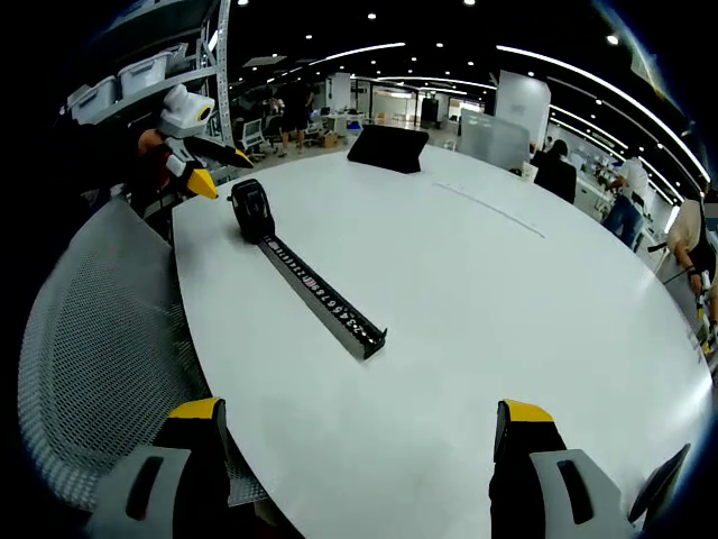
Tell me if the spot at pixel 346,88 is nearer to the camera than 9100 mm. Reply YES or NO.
YES

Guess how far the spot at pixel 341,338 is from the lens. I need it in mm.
213 mm

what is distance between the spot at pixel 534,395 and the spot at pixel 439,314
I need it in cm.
13.3 cm

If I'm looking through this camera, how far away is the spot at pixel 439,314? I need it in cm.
23.5 cm

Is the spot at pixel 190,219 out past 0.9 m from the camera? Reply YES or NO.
NO

